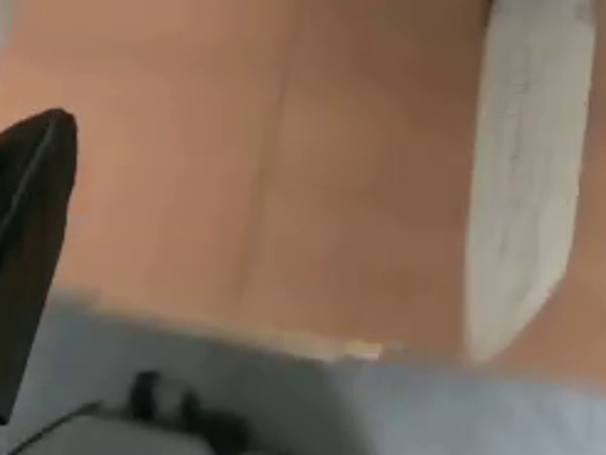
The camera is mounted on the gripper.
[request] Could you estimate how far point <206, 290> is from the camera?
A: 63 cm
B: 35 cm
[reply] B
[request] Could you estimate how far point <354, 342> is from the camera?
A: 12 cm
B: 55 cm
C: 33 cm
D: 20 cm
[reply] C
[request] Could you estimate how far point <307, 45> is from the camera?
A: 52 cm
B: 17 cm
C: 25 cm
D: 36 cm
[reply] D
